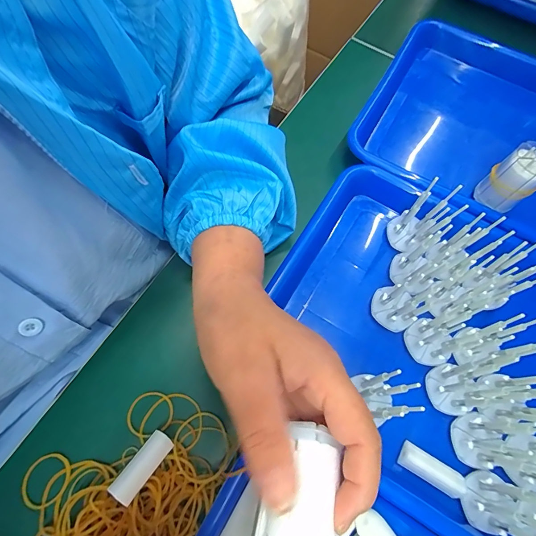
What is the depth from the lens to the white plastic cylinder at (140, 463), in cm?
24.1
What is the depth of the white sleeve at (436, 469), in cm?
25.5
